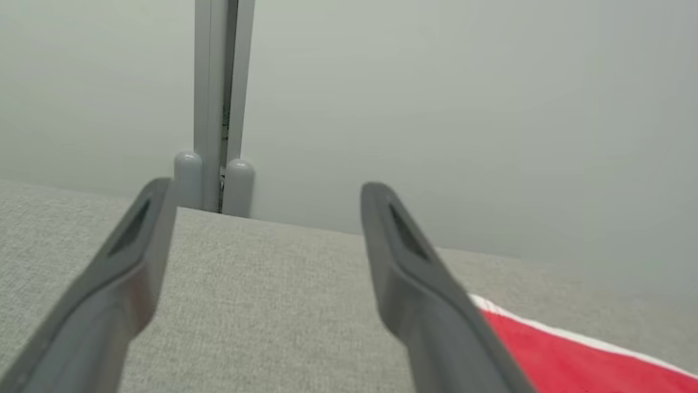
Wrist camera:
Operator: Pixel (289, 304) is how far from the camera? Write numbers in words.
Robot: twenty-eight centimetres
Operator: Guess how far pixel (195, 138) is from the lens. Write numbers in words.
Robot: fifty-eight centimetres
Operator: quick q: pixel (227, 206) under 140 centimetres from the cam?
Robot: yes
